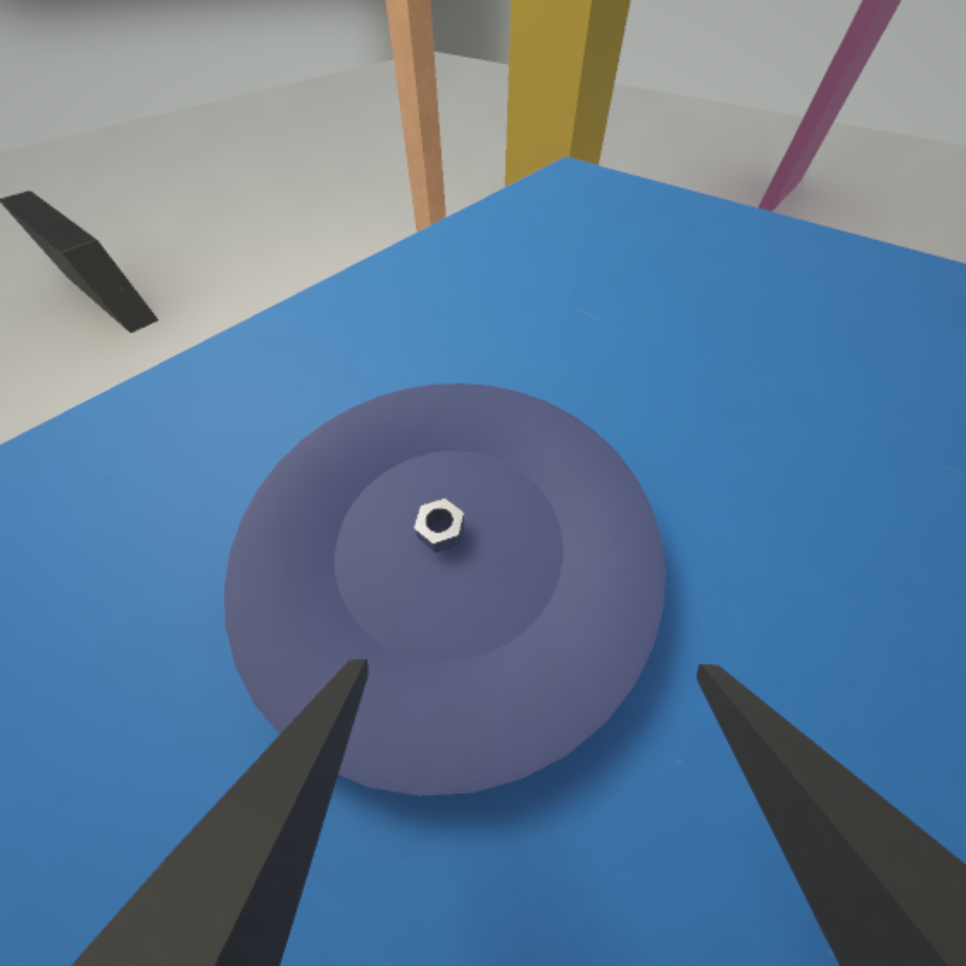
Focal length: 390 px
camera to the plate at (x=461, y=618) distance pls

15.7 cm

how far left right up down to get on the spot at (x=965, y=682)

right: 16.8 cm, then down: 4.7 cm

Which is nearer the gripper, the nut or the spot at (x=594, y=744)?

the spot at (x=594, y=744)

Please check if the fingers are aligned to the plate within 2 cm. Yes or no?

no

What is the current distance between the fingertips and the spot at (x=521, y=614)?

6.5 cm

